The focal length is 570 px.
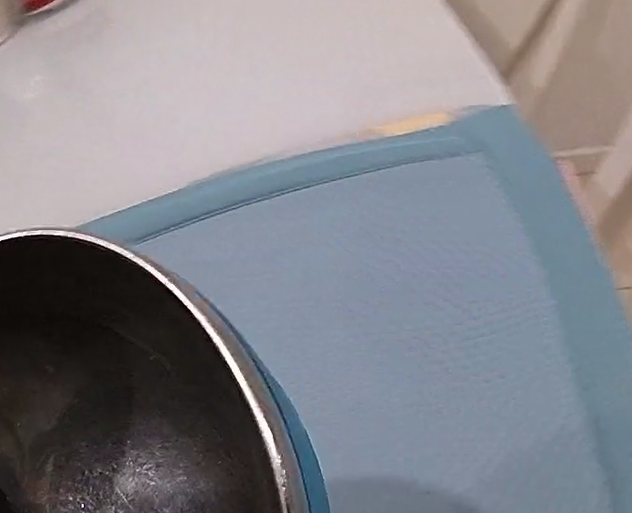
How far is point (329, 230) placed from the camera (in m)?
0.321

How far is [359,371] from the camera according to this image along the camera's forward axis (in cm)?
26.7

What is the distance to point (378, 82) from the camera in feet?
1.368

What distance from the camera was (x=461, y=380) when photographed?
25.3 centimetres

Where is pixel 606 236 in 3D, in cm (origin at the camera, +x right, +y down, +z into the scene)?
(20.0, -2.5, 36.6)

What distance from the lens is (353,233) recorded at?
31.6 centimetres

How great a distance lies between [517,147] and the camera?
326 mm

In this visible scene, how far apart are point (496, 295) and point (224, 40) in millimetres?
367

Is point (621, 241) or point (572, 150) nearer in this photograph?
point (621, 241)

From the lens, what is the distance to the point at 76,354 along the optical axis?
0.125 meters

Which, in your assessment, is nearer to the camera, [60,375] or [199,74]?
[60,375]

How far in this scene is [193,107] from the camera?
1.487 feet

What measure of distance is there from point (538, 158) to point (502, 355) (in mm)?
129

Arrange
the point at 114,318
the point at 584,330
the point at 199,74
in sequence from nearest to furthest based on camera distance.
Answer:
the point at 114,318, the point at 584,330, the point at 199,74

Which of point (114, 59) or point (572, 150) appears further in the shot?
point (114, 59)

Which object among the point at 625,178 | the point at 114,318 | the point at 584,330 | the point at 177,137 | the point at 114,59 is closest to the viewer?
the point at 114,318

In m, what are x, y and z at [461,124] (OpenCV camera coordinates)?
(0.090, -0.086, 0.349)

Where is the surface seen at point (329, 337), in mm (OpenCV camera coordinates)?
(6, 40, 281)

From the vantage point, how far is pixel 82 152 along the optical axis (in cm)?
45.9

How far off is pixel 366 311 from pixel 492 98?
0.199 m

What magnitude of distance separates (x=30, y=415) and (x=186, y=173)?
0.954 feet

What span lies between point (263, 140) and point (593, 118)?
268 mm

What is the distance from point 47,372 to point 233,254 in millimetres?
204
